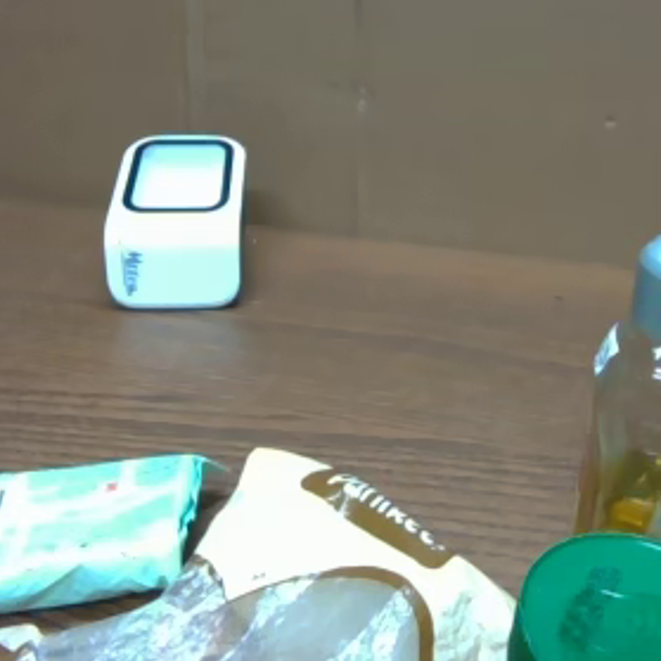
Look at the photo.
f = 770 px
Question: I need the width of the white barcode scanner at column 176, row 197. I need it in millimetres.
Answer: 87 mm

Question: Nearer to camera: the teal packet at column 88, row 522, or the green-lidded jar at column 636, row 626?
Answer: the green-lidded jar

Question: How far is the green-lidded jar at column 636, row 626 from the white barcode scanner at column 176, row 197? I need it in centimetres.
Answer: 41.1 cm

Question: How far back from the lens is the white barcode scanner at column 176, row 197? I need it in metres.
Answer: 0.526 m

